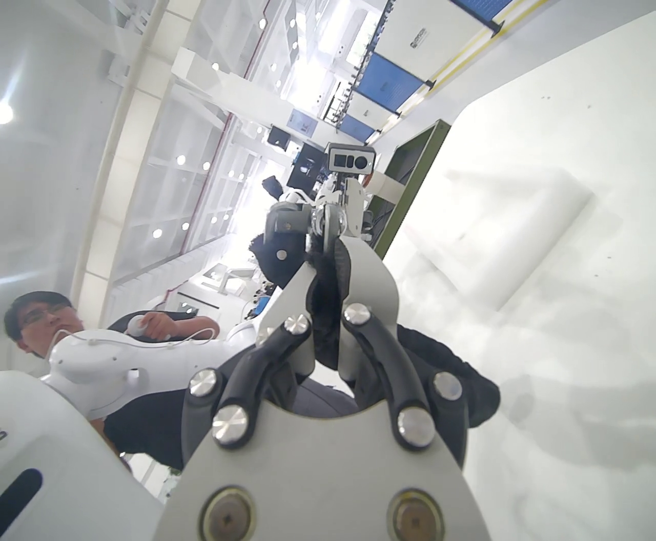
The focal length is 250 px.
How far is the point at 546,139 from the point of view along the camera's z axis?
1.013ft

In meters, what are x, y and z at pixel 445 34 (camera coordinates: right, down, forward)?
(1.462, -2.788, 2.830)

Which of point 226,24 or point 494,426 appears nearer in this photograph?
point 494,426

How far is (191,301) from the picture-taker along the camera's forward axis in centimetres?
617.1

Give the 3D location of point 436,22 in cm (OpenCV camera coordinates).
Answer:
(131.8, -284.1, 272.5)

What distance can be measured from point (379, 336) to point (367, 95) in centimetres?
556.3

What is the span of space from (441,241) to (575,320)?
0.242m

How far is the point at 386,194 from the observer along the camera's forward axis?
2.818ft

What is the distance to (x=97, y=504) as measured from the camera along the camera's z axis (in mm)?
215

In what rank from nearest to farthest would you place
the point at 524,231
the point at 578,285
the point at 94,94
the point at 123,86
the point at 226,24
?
the point at 578,285
the point at 524,231
the point at 94,94
the point at 123,86
the point at 226,24

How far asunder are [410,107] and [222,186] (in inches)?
196.67

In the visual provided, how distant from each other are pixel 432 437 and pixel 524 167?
0.331 meters

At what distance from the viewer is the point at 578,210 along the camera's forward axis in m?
0.234

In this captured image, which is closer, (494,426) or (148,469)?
(494,426)

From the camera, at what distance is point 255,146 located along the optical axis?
643.5 centimetres

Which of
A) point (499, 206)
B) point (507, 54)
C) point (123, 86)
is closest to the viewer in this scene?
point (499, 206)

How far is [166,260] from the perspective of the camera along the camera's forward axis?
20.431 feet

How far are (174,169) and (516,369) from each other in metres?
6.512

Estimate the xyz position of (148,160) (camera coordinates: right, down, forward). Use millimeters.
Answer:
(-3386, -1913, 4518)

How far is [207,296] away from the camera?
6.253 metres

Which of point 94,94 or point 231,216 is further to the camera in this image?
point 231,216

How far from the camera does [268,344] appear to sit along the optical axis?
7.7cm

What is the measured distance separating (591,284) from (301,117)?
245.75 inches
